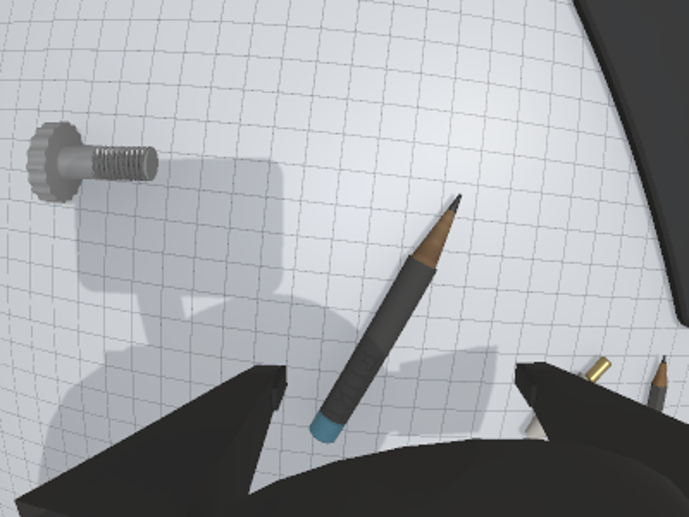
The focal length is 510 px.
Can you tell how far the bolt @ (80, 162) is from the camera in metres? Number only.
0.153
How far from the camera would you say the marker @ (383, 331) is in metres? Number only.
0.171
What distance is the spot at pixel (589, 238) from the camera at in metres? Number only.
0.175
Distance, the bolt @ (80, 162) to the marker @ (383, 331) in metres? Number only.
0.118
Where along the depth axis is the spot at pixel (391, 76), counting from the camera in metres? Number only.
0.167
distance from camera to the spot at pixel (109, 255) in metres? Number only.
0.179
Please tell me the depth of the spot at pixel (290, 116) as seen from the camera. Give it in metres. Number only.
0.170
